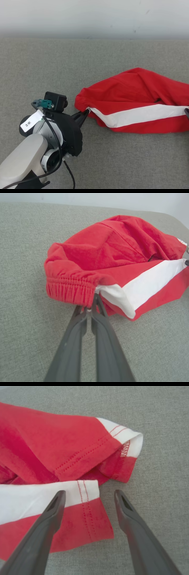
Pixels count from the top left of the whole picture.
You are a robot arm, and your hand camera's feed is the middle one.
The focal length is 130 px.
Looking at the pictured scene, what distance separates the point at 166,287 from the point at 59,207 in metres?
0.259

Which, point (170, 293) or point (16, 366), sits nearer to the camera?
point (16, 366)

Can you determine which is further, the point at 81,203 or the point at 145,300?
the point at 81,203

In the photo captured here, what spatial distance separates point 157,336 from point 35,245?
0.226m

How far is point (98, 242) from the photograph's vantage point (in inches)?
5.55

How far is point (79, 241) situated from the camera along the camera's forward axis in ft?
0.459

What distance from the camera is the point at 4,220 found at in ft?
0.628

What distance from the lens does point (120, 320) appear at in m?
0.178

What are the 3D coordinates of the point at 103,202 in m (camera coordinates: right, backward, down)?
(0.035, -0.484, -0.330)

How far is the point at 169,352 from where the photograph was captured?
0.632ft

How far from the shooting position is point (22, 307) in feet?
0.457

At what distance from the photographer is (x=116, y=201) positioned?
50.6cm

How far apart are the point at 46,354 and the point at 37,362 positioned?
0.038 feet

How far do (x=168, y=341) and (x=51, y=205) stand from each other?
32.6 cm

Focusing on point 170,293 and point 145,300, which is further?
point 170,293

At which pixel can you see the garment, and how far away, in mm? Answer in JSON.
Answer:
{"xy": [119, 250], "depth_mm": 179}

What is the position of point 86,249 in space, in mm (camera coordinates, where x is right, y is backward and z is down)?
(-9, -131, -39)

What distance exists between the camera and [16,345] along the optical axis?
12.2cm
